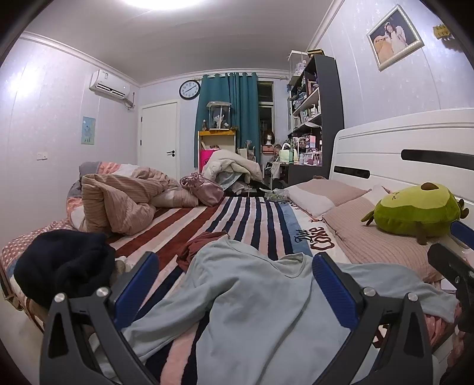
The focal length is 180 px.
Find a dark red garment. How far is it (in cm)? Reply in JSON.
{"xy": [198, 245], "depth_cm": 50.9}
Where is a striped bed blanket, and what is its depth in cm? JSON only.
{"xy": [237, 219], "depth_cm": 100.3}
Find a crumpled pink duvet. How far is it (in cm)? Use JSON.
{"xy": [118, 201], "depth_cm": 62.3}
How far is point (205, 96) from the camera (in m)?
2.876
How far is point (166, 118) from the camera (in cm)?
310.8
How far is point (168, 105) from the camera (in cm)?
304.8
